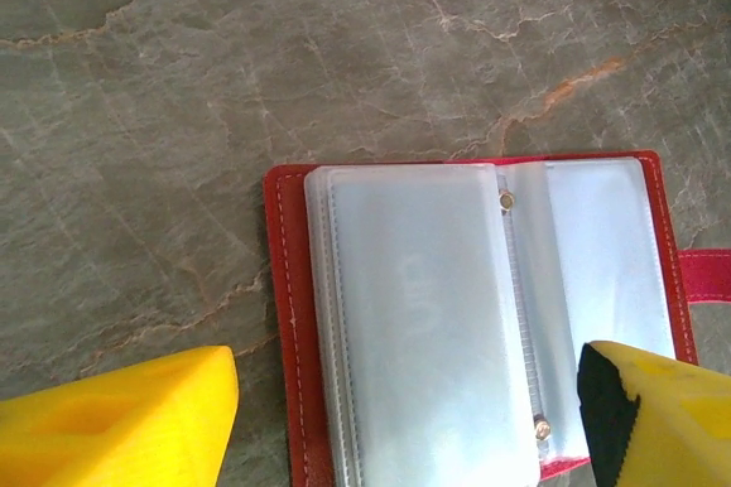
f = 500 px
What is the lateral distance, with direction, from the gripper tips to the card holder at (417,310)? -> right 3 millimeters
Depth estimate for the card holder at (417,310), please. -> approx. 135 millimeters
